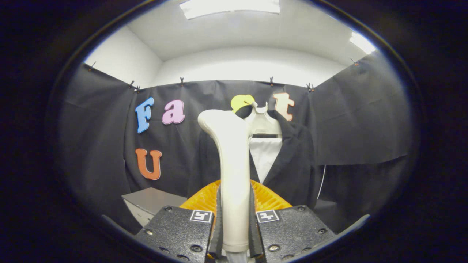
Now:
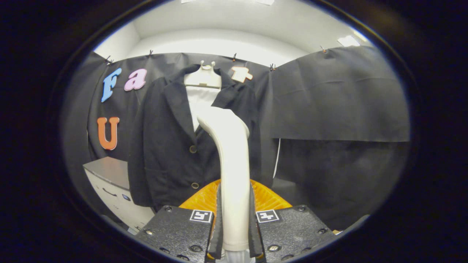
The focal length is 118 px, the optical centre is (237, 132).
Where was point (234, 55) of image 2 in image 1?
[271, 79]
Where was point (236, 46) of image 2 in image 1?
[268, 67]
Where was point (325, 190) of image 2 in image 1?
[359, 208]
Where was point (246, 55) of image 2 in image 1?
[282, 78]
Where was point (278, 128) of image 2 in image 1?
[324, 155]
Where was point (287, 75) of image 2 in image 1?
[328, 97]
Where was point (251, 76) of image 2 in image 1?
[292, 102]
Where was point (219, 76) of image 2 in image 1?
[275, 121]
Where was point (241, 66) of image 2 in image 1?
[281, 91]
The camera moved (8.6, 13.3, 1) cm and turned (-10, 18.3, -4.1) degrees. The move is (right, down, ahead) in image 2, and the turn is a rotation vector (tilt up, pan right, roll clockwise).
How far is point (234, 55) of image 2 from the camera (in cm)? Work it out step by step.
Same point in image 1: (271, 79)
Lens distortion: too large to triangulate
Estimated depth ≈ 87.9 cm
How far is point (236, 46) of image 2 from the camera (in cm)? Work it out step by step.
Same point in image 1: (268, 67)
Lens distortion: too large to triangulate
Estimated depth ≈ 89.3 cm
